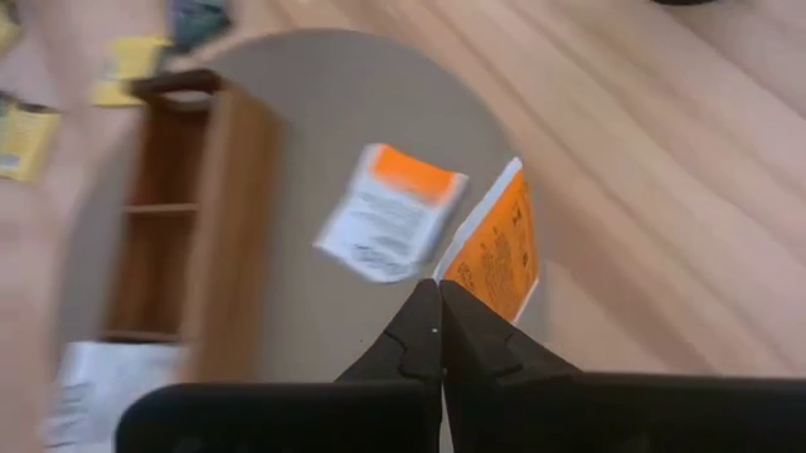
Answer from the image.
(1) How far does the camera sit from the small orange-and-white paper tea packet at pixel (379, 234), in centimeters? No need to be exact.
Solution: About 25cm.
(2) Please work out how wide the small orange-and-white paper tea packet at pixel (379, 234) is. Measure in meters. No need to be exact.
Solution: About 0.07m.
